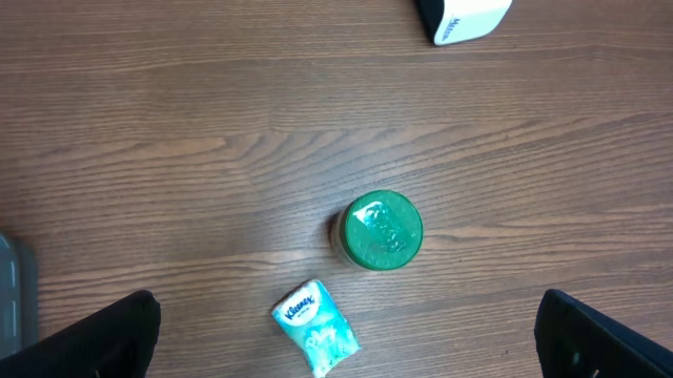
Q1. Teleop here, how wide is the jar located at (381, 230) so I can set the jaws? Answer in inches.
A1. 2.7 in.

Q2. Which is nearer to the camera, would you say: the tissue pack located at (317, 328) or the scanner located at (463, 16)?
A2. The tissue pack.

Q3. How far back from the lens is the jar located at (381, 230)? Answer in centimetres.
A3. 27.2 cm.

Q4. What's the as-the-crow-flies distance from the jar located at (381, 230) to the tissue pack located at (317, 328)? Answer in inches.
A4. 4.2 in.

